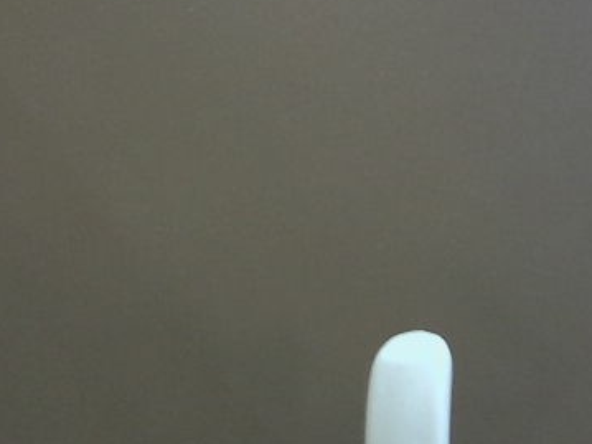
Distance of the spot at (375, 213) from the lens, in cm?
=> Depth: 26.1 cm.
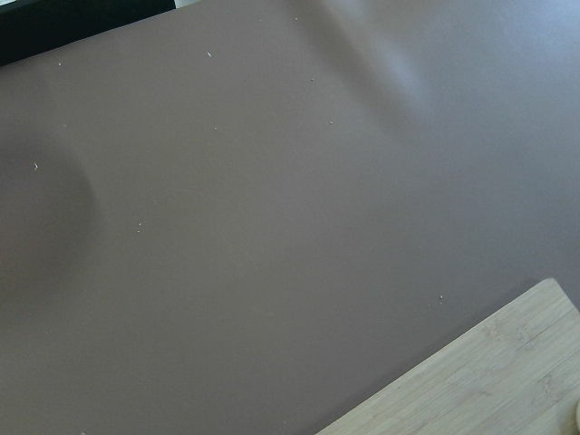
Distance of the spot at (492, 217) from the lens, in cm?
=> Depth: 44.6 cm.
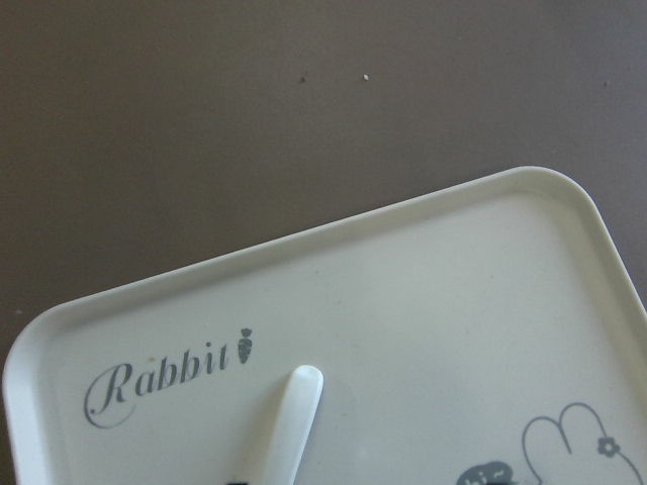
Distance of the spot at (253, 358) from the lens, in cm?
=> Depth: 23.5 cm.
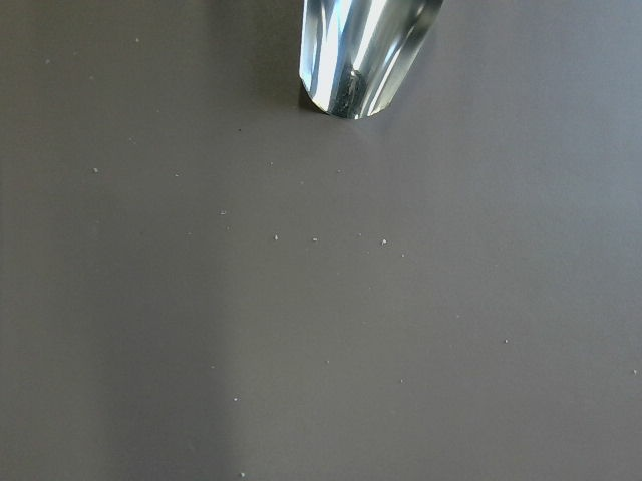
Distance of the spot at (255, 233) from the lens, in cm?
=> Depth: 34.4 cm.
